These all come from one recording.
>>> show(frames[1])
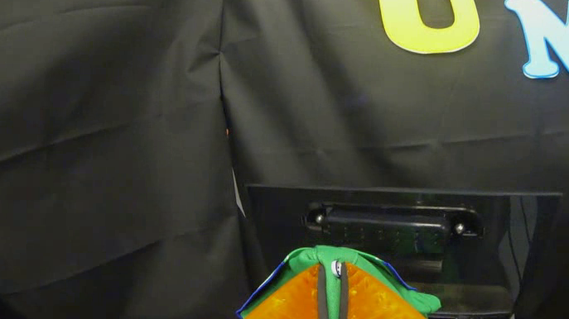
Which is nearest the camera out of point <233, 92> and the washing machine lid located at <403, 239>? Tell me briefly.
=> The washing machine lid located at <403, 239> is closer.
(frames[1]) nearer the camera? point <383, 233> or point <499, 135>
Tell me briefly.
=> Point <383, 233> is nearer.
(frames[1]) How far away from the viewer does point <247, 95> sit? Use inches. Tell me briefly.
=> Its depth is about 29.1 inches.
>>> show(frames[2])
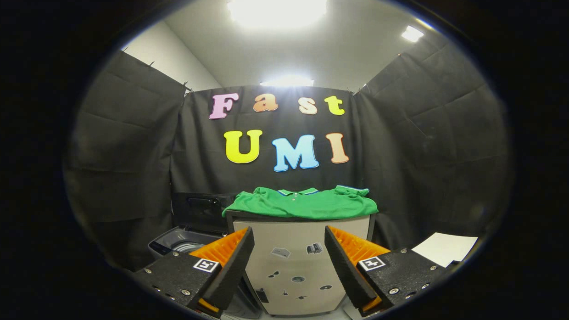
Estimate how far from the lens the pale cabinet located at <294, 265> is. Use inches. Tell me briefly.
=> Roughly 12.6 inches from the viewpoint.
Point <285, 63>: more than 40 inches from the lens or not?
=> Yep.
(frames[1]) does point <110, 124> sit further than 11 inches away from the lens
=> Yep.
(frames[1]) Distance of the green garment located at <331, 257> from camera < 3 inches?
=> Nope.
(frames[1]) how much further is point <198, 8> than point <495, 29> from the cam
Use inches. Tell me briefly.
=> Just about 7.8 inches.
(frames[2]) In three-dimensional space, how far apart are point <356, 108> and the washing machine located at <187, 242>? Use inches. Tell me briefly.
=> About 71.5 inches, straight-line.
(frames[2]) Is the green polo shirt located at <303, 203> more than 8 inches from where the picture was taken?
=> Yep.
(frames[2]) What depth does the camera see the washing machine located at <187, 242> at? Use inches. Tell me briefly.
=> 20.6 inches, roughly.
